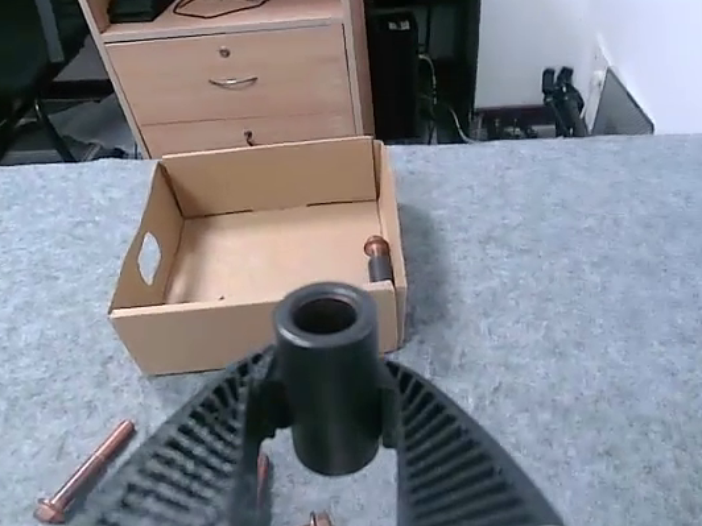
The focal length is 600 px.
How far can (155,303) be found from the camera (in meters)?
0.47

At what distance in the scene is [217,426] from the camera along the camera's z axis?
103mm

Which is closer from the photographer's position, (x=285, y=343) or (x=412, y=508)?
(x=412, y=508)

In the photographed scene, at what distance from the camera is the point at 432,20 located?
153.0 centimetres

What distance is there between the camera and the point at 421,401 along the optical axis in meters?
0.11

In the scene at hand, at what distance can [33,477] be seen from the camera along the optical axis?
1.259ft

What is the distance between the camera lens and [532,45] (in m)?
1.56

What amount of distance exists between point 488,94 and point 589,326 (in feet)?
4.43

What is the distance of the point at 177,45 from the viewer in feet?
3.95

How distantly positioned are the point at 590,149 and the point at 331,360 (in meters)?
0.53

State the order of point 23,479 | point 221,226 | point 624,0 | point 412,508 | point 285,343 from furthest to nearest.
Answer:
point 624,0 → point 221,226 → point 23,479 → point 285,343 → point 412,508

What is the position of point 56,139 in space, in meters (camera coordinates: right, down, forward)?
(-0.762, -0.321, 1.577)

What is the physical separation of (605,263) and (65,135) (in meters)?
1.75

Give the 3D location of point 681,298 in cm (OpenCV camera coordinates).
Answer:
(23.8, 2.6, 42.7)

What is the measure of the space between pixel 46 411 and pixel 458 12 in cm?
140.5

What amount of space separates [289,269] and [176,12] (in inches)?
38.70

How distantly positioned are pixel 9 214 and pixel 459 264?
439 mm

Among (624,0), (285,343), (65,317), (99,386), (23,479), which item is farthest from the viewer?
(624,0)

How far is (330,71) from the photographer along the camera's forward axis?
1.23 m

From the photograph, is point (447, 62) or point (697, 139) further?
point (447, 62)

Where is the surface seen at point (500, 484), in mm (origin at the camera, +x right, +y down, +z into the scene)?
(23, 34, 92)

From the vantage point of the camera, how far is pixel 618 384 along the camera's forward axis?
38.2 centimetres

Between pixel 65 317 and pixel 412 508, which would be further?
pixel 65 317
